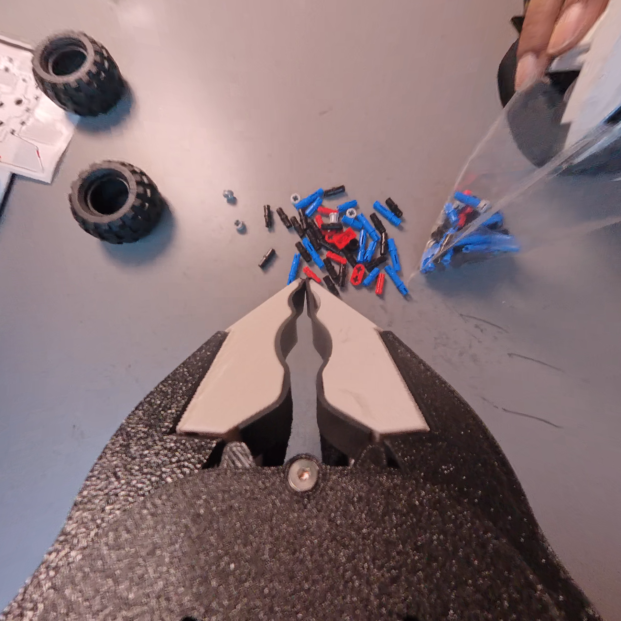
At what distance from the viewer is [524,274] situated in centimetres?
18.8

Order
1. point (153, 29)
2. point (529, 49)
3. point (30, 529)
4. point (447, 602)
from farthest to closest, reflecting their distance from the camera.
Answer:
point (153, 29) → point (30, 529) → point (529, 49) → point (447, 602)

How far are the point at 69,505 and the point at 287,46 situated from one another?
1.224 feet

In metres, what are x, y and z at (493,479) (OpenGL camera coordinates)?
(0.039, -0.036, -0.055)

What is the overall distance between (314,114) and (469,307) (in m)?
0.19

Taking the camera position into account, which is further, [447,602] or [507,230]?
[507,230]

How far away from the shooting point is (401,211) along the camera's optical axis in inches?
7.71

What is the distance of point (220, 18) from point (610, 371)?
1.329 ft

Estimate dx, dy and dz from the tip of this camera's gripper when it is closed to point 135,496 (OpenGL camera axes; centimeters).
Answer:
(-3.5, -5.2, 10.0)

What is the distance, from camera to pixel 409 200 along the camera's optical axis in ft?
0.65

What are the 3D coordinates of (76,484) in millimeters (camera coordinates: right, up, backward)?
(-151, -113, -169)

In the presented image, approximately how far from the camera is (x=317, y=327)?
0.11m

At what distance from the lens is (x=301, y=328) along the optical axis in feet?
0.60

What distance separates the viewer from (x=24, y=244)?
0.19 meters

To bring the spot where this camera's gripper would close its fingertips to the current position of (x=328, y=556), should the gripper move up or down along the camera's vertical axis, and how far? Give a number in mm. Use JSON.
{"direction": "down", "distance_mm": 54}

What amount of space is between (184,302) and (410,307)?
0.530 ft

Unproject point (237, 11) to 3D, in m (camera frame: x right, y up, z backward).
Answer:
(-0.062, 0.255, -0.222)

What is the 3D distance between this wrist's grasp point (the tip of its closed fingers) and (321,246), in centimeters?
5.0

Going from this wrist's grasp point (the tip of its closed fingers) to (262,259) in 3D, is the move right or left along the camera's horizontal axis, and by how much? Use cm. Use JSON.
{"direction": "left", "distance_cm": 3.4}

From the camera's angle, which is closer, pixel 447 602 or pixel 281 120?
pixel 447 602

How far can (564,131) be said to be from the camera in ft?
0.41

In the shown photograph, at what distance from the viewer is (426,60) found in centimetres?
21.4

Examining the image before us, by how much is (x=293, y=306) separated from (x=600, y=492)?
9.03 inches

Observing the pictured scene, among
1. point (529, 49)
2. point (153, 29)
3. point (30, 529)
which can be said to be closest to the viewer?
point (529, 49)

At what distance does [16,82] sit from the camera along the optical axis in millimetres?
208

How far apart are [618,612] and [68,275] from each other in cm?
41.5

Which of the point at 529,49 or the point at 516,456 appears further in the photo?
the point at 516,456
